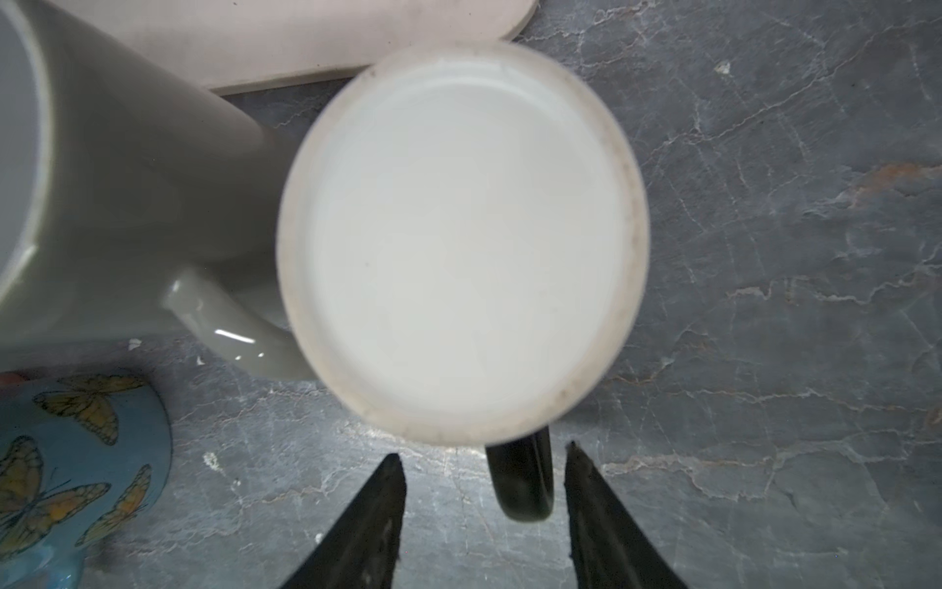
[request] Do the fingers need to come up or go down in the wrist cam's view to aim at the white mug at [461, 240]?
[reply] up
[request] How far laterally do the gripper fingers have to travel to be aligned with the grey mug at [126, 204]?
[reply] 7.6 centimeters left
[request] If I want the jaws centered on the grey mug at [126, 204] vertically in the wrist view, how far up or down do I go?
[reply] 7.1 centimeters up
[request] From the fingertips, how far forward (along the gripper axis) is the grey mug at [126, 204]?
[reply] 0.7 centimeters
